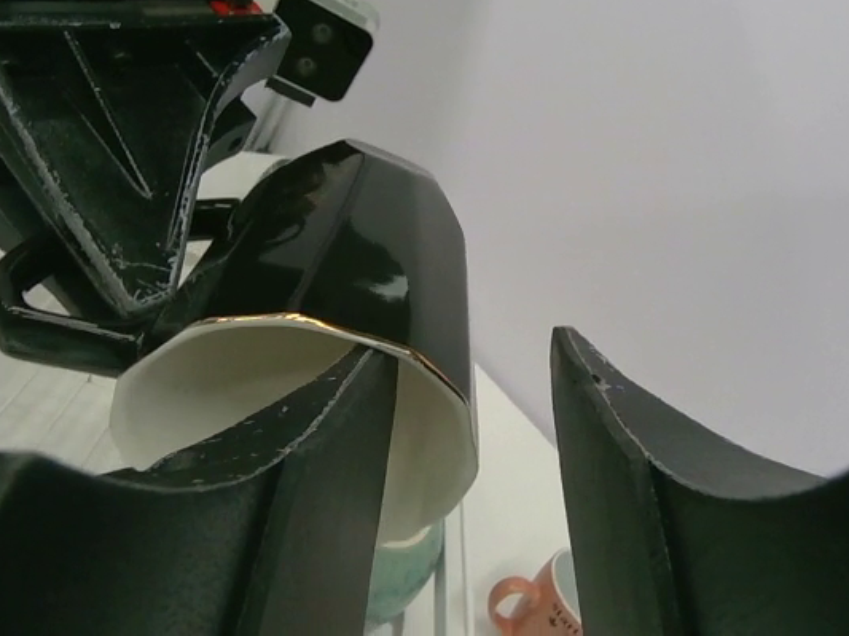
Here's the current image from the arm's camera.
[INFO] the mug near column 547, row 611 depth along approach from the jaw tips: 1.1 centimetres
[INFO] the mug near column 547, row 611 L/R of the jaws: right
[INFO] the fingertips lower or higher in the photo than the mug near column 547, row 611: higher
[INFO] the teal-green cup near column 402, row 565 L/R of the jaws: left
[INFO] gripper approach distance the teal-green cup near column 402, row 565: 0.9 centimetres
